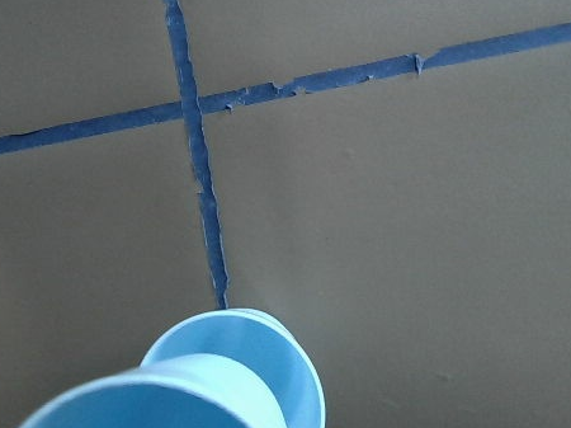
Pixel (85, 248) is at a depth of 32.3 centimeters.
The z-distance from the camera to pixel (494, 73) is 31.7 centimeters.
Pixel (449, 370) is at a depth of 31.6 centimeters.
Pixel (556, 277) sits 31.5 centimeters from the camera.
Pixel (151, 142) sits 32.2 centimeters from the camera.
